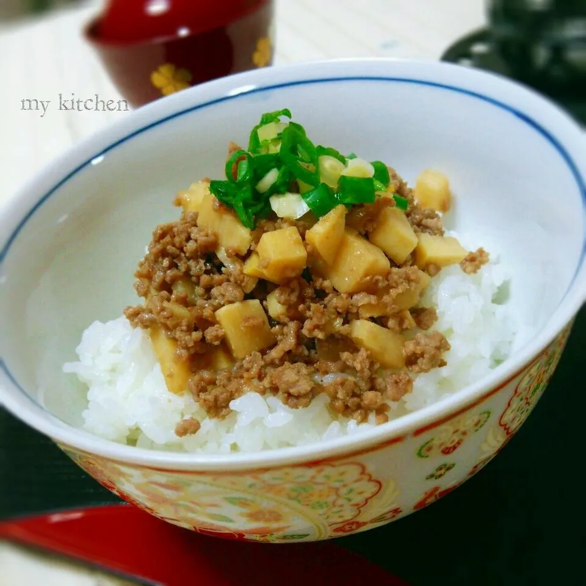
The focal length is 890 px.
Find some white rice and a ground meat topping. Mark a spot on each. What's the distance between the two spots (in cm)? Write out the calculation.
White rice: at (262, 416), depth ≈ 17.0 cm
Ground meat topping: at (295, 323), depth ≈ 17.3 cm
Gap across the image ≈ 1.9 cm
Depth gap = 17.3 - 17.0 = 0.3 cm
Distance = √(gap across the image² + depth gap²) = √(1.9² + 0.3²) = 1.9 cm
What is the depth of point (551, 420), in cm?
18.5
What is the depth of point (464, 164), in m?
0.205
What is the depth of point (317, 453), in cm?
13.3
